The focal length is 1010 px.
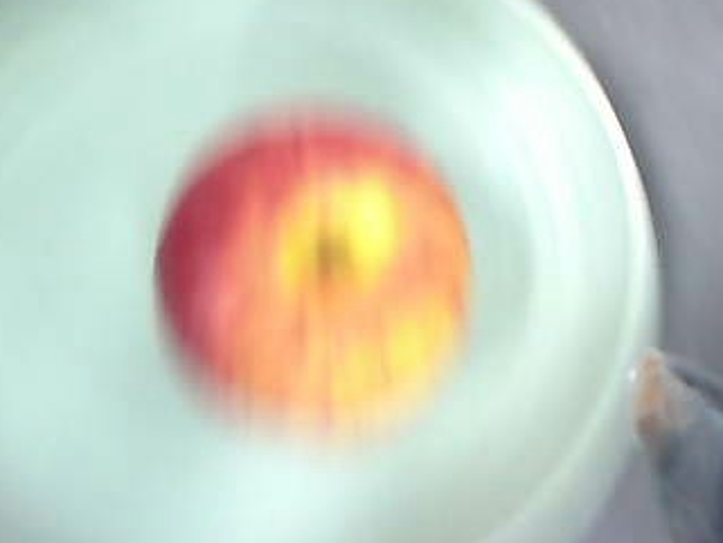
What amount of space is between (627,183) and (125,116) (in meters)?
0.134

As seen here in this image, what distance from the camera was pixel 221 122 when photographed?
27.6 cm

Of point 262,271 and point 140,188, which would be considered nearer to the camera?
point 262,271

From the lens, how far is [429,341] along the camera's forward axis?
0.201 meters

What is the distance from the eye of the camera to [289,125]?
20.8cm

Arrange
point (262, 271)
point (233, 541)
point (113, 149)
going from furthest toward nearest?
point (113, 149) → point (233, 541) → point (262, 271)

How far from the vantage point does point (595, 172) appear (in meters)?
0.255

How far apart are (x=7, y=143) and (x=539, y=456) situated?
0.534ft

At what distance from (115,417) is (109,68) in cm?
9.7

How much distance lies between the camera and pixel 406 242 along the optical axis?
0.662 feet

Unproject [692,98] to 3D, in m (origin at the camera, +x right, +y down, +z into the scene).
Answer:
(0.089, -0.047, 0.278)

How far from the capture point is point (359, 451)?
25.8 cm

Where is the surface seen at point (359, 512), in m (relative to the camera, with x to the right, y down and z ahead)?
(-0.001, 0.059, 0.255)

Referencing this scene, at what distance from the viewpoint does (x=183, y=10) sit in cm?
28.3

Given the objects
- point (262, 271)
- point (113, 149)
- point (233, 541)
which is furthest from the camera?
point (113, 149)

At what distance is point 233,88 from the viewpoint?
0.278 meters

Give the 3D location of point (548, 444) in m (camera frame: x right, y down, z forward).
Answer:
(0.045, 0.042, 0.257)

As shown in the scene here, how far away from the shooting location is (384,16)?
28.1 centimetres

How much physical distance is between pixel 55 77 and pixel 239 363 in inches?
4.79

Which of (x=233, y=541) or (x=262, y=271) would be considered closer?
(x=262, y=271)

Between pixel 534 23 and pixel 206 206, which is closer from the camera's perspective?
pixel 206 206

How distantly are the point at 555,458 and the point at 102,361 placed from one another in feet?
0.381
